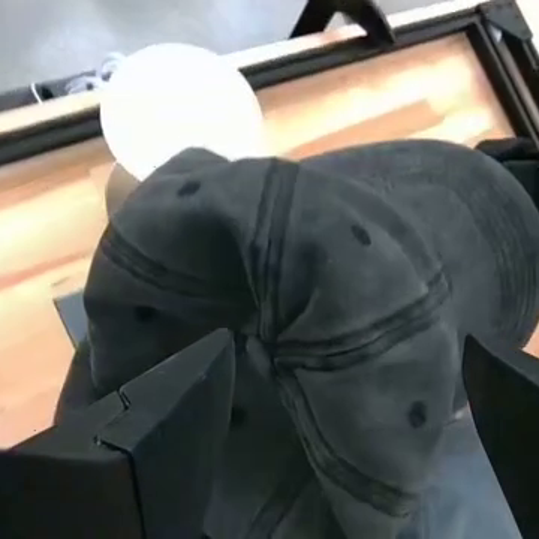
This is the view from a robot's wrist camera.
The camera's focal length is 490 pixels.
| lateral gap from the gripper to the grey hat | right: 0.9 centimeters |
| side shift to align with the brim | right: 7.0 centimeters |
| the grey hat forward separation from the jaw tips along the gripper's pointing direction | 5.5 centimeters |
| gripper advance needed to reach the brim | 10.2 centimeters |
